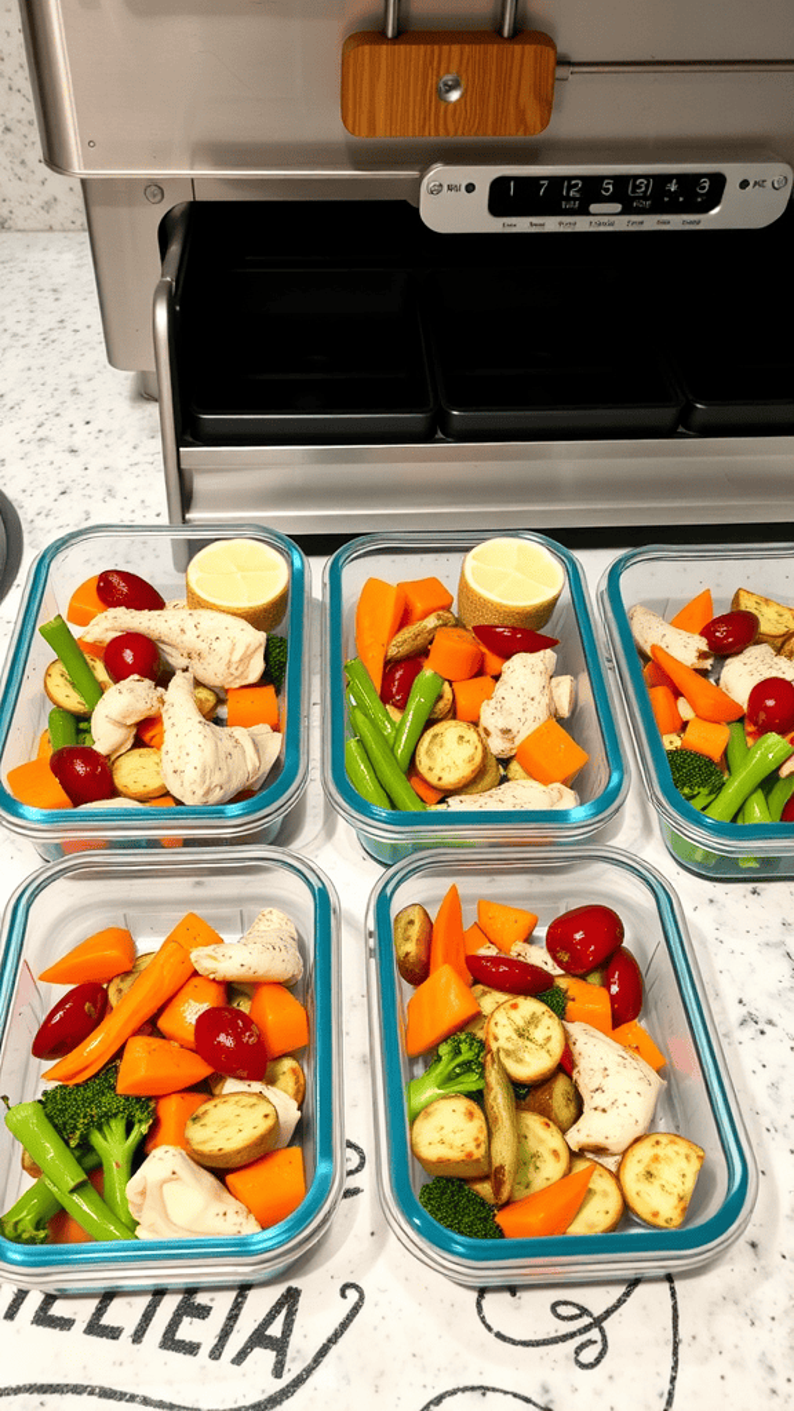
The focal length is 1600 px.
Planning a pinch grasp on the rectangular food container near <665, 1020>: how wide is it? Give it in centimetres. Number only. 14.7
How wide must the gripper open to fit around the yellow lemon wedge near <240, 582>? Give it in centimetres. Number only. 5.2
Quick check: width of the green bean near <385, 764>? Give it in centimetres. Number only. 1.1
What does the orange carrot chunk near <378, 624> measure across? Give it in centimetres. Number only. 2.2
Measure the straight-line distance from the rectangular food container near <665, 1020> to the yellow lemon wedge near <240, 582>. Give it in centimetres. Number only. 29.9
